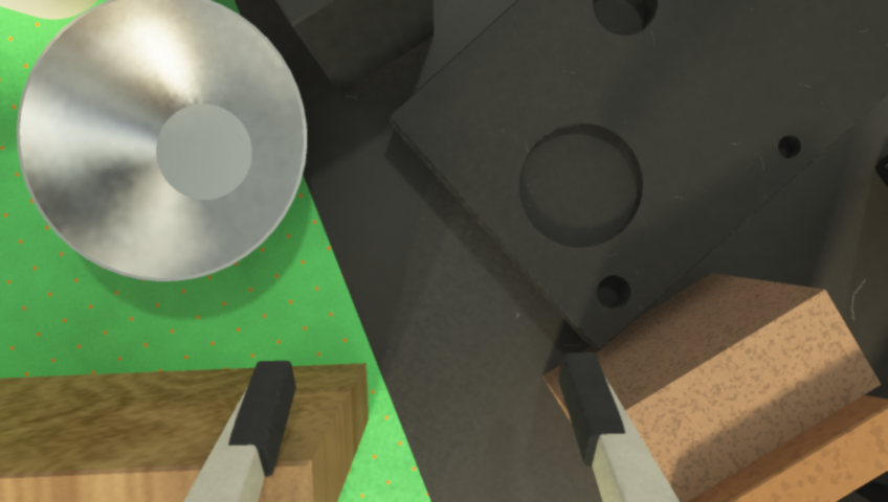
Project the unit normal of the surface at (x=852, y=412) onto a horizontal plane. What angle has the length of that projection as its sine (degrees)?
Around 77 degrees.
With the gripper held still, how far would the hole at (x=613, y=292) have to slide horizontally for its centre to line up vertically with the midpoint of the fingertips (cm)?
Around 6.4cm.
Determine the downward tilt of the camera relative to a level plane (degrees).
Around 88 degrees.
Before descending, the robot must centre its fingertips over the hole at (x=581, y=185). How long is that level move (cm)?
Around 7.1cm.
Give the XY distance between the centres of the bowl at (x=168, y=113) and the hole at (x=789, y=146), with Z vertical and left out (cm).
Around 20.7cm.
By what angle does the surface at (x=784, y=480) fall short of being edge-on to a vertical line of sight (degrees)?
Around 77 degrees.
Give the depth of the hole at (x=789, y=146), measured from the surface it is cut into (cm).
Around 0.6cm.
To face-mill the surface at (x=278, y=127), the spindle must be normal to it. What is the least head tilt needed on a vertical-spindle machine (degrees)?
Around 47 degrees.
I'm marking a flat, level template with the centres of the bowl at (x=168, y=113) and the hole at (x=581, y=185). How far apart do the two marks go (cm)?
Around 13.7cm.
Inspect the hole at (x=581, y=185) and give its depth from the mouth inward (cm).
Around 0.5cm.
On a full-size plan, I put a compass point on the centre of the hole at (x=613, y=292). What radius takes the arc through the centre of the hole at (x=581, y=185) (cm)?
Around 3.8cm.
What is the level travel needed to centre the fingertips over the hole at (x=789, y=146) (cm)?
Around 13.7cm.
